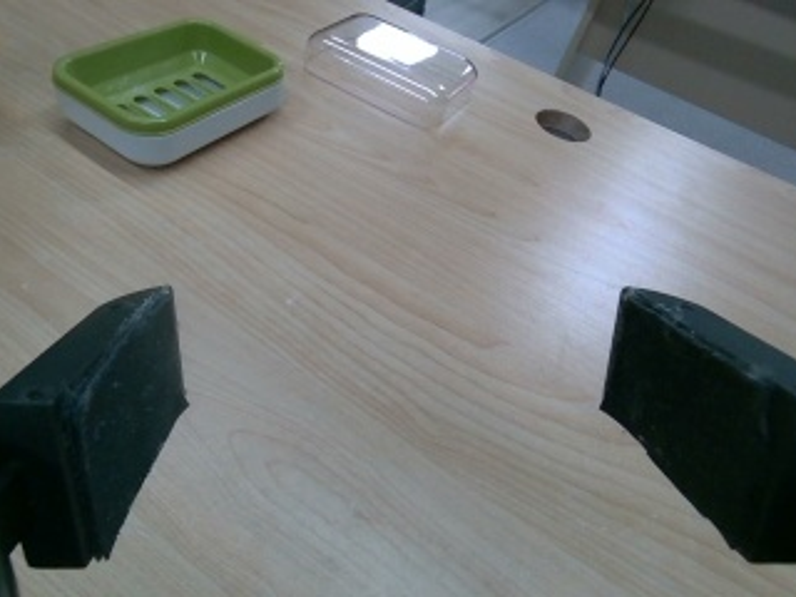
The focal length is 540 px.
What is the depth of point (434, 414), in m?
0.249
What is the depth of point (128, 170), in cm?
32.1
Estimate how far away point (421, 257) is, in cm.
31.7
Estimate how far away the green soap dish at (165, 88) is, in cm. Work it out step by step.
True size ≈ 13.7 cm
Edges: (74, 121), (280, 60)
Size in the image = sqrt((280 - 74)^2 + (121 - 60)^2) = 215 px
Distance = focal length * true size / size in the image = 540 * 13.7 / 215 = 34.4 cm
